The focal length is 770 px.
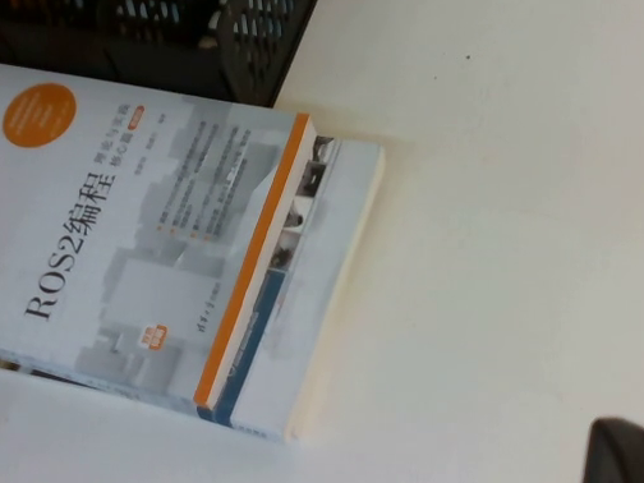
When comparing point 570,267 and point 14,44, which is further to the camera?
point 14,44

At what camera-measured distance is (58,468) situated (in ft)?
1.474

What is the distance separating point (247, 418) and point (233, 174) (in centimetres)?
15.0

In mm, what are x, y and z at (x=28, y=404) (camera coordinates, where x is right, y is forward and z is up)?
(-177, 471, -99)

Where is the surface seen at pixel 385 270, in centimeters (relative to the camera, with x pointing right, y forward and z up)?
(3.9, 47.5, -1.8)

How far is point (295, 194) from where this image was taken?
476 mm

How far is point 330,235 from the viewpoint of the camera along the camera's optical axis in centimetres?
45.8

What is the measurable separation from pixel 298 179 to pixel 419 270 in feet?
0.305

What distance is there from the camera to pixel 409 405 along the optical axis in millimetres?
434

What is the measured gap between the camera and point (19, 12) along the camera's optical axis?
1.764 ft

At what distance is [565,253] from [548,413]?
0.098 m

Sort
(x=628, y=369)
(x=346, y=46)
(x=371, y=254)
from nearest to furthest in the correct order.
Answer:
1. (x=628, y=369)
2. (x=371, y=254)
3. (x=346, y=46)

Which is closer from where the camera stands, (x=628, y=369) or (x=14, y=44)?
(x=628, y=369)

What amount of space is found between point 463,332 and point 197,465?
170 millimetres

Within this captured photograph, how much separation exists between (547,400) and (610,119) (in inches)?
7.55

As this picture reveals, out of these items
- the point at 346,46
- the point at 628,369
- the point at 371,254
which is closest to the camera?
the point at 628,369

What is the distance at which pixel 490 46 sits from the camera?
0.541 meters

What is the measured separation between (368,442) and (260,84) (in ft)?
0.802

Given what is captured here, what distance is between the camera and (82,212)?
1.589 ft

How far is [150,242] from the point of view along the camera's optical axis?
46.8 centimetres

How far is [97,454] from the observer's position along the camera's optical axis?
450 mm

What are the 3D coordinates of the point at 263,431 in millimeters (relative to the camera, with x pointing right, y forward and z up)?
(-31, 412, -102)

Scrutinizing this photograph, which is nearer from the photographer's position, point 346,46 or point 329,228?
point 329,228
